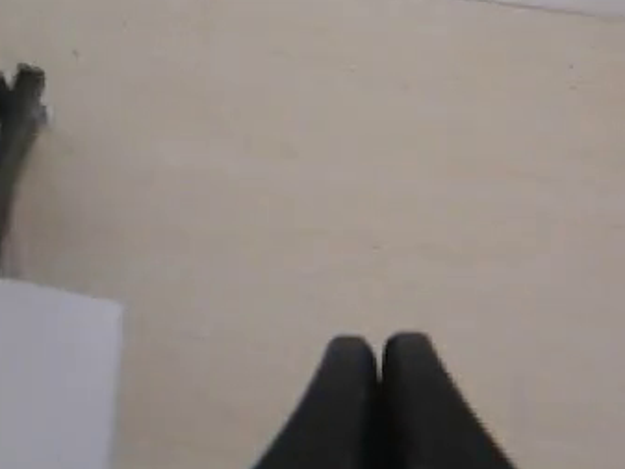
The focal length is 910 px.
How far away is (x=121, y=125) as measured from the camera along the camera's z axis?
0.413 meters

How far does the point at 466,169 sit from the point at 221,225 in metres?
0.116

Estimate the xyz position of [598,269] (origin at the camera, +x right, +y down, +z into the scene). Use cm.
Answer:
(12.6, 1.6, 39.7)

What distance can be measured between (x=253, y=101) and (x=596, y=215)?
0.168 m

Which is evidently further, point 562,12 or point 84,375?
point 562,12

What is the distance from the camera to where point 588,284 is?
39.3 cm

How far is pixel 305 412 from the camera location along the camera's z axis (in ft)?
0.316

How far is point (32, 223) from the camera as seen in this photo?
1.262ft

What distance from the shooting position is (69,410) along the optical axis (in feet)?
1.147

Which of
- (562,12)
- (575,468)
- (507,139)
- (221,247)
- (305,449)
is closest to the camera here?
(305,449)

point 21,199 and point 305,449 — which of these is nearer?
point 305,449

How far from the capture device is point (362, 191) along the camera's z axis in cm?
40.7

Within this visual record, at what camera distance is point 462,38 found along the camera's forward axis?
460mm

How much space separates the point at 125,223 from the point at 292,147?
81 mm

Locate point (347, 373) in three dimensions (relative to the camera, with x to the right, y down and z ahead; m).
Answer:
(0.004, 0.016, 0.105)

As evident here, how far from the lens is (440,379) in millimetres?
104

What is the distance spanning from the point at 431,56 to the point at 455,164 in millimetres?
66

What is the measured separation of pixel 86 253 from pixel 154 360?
2.17 inches

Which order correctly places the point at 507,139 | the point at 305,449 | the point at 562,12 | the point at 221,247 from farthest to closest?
the point at 562,12 > the point at 507,139 > the point at 221,247 > the point at 305,449

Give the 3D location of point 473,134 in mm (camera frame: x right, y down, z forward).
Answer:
(77, -48, 429)

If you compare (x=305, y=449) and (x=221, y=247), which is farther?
(x=221, y=247)

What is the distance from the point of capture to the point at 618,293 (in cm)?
39.2

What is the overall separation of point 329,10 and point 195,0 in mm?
67
